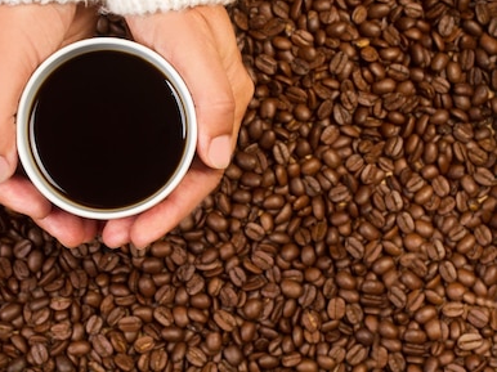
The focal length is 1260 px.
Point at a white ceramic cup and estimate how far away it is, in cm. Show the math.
Position in the image: (32, 151)
Opposite edges: (21, 162), (188, 90)
Span in pixels = sqrt((188 - 21)**2 + (162 - 90)**2) = 182 px
Real span ~ 8.2 cm
Distance = focal length * real span / span in pixels = 1260 * 8.2 / 182 = 56.8 cm
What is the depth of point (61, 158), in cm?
58.3
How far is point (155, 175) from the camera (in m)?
0.581
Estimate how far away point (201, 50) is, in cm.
60.1
